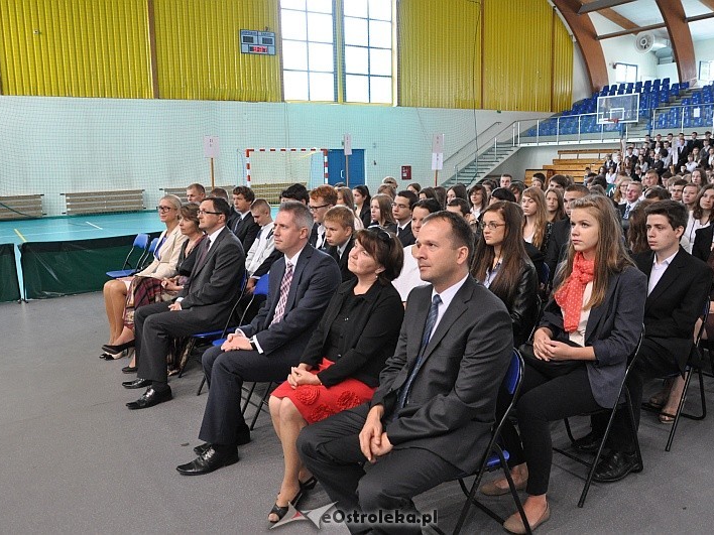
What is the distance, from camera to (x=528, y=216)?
505 centimetres

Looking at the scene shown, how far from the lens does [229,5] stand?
667 inches

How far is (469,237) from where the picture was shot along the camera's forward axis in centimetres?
246

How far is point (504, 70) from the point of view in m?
22.1

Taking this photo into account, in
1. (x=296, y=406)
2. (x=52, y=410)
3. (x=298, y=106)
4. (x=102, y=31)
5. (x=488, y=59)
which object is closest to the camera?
(x=296, y=406)

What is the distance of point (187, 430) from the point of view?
3846mm

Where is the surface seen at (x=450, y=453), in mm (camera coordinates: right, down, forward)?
(360, 721, 2273)

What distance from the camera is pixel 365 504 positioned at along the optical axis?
7.20 feet

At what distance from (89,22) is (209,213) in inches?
535

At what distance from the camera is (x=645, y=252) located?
370 cm

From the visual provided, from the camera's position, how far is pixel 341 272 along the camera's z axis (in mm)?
3911

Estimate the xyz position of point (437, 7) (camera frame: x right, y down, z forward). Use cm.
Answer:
(274, -889, 2009)

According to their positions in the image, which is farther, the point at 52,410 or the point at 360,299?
the point at 52,410

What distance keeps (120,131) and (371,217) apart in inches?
467

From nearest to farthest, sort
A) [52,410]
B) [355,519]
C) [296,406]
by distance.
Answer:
[355,519], [296,406], [52,410]

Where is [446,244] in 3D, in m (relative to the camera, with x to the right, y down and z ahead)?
(0.36, -0.09, 2.40)

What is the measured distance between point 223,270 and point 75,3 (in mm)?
14144

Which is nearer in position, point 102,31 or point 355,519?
point 355,519

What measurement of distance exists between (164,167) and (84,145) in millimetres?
2184

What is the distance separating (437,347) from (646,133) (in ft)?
64.9

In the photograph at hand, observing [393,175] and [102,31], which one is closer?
[102,31]

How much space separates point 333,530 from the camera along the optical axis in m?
2.74

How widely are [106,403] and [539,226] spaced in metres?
3.72
